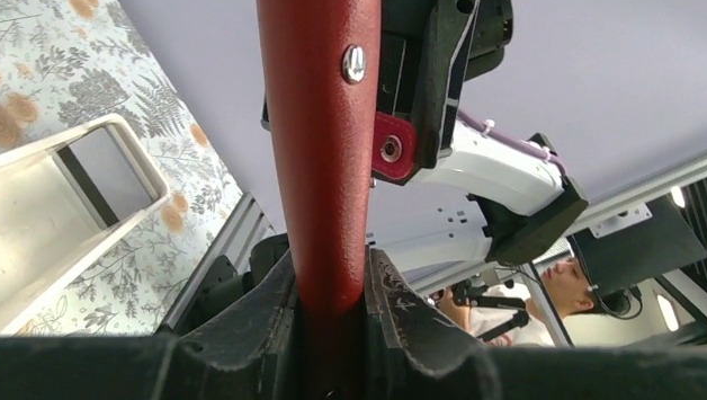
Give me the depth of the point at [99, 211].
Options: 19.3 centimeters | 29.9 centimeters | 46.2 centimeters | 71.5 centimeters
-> 46.2 centimeters
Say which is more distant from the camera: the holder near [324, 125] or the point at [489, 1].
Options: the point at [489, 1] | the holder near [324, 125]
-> the point at [489, 1]
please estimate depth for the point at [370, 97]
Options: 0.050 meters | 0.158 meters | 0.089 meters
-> 0.089 meters
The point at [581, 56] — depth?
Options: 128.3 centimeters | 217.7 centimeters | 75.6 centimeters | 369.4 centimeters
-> 75.6 centimeters
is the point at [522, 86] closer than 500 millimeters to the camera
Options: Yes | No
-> No
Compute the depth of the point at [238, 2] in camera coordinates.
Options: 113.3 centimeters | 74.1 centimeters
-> 74.1 centimeters
